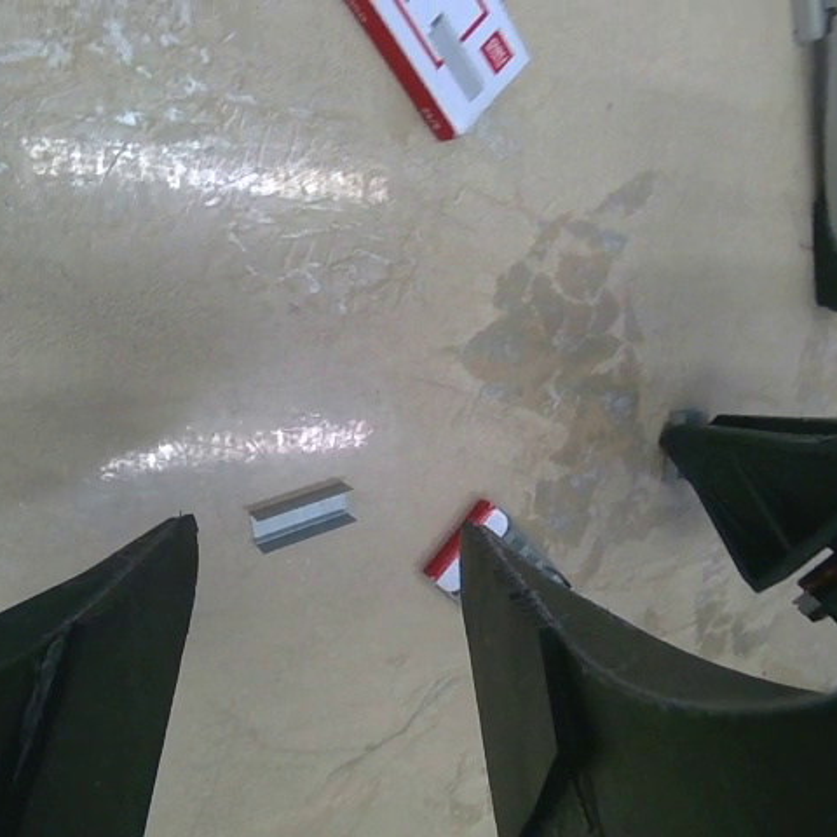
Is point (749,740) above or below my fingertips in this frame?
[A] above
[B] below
[B]
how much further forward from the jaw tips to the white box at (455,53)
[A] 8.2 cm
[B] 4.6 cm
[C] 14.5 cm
[C]
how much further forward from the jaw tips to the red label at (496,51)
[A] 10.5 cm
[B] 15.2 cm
[B]
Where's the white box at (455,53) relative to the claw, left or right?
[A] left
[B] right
[B]
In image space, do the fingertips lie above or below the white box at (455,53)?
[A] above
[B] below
[B]
